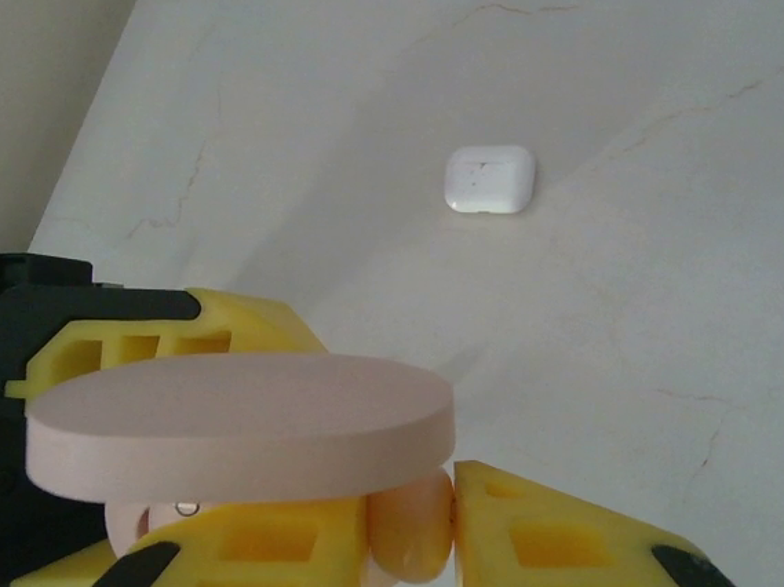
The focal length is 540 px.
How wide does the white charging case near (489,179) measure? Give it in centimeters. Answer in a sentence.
To fit around the white charging case near (489,179), the fingers should spread 5.9 cm.
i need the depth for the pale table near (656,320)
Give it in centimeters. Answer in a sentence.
The pale table near (656,320) has a depth from the camera of 31.1 cm.
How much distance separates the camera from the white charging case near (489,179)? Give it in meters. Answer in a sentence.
The depth of the white charging case near (489,179) is 0.347 m.
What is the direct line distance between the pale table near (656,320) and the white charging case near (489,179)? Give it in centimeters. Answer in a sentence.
Going straight from the pale table near (656,320) to the white charging case near (489,179) covers 13.2 cm.
